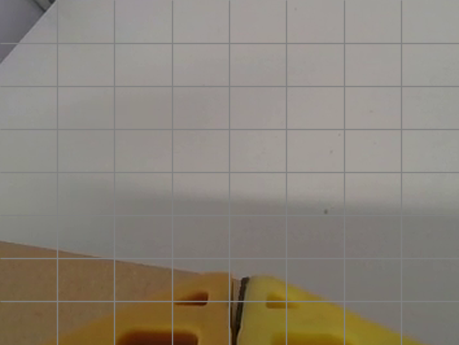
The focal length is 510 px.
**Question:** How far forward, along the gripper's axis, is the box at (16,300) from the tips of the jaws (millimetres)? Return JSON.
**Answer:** {"result_mm": 43}

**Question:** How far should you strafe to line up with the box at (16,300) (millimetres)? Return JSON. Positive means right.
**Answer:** {"right_mm": -68}

